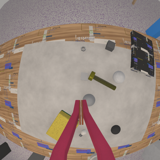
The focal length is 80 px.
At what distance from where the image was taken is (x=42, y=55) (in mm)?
273

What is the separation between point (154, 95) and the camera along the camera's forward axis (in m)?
0.24

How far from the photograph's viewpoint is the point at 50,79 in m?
0.27

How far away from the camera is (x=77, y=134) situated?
9.97 inches

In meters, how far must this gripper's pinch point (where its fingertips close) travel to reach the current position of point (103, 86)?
0.16

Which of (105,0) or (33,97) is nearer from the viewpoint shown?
(33,97)

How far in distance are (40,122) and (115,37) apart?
470 mm

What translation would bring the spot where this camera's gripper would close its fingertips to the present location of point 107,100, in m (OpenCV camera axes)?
(0.096, 0.035, 0.139)

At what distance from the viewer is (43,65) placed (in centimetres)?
27.1

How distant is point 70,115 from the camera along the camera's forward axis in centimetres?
25.2

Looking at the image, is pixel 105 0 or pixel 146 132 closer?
pixel 146 132

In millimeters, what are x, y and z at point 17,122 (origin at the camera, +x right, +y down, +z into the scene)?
(-323, 218, 267)

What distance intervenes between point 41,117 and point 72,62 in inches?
9.73

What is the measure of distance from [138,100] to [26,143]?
612mm

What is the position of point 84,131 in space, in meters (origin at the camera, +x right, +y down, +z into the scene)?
(0.016, 0.183, 0.236)

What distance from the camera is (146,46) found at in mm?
234

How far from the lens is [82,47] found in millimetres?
259

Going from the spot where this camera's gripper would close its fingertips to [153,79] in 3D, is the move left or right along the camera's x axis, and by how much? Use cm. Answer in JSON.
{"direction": "right", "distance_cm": 33.5}

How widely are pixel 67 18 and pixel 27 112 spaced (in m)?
1.24

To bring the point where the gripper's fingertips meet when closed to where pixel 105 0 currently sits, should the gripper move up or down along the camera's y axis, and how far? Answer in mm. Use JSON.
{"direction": "up", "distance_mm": 1643}

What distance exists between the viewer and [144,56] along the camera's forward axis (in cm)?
23.2

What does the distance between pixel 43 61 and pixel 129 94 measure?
34.9 cm

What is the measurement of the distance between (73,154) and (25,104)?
1.053ft

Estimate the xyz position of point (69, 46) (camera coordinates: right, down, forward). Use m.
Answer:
(-0.038, -0.123, 0.270)

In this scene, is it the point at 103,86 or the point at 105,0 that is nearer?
the point at 103,86
